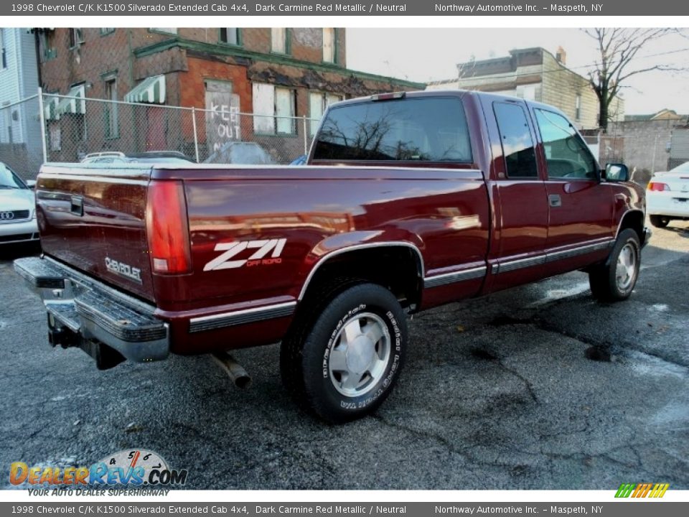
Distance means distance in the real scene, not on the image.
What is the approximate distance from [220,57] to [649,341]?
15215 mm

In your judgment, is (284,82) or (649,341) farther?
(284,82)

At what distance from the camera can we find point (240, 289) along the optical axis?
263cm

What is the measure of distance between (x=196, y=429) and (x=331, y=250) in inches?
51.8

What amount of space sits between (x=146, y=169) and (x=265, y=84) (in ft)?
54.6

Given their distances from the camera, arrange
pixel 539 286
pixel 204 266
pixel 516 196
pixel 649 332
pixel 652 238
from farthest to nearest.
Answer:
pixel 652 238
pixel 539 286
pixel 649 332
pixel 516 196
pixel 204 266

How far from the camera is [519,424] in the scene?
10.6 feet

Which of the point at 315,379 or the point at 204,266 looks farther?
the point at 315,379

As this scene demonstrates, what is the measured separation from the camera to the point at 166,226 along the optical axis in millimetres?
2412

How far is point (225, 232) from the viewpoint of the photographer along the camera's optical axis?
2520mm

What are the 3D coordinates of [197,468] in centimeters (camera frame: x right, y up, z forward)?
(-75, -106, 276)

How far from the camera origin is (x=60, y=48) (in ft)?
64.6

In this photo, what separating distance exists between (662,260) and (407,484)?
732 cm

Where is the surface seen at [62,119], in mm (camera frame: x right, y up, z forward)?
(-8849, 4351, 17062)

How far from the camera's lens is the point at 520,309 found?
5680 mm

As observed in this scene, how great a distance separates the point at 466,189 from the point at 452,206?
19cm

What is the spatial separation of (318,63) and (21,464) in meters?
19.0

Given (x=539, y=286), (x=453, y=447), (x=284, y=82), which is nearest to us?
(x=453, y=447)

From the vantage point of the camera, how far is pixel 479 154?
3830 millimetres

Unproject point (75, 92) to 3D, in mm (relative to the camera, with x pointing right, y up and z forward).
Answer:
(-9503, 5859, 19203)

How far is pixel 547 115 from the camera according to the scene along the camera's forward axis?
4734mm

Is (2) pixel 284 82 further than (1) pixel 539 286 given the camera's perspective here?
Yes

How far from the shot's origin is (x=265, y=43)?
1859 centimetres
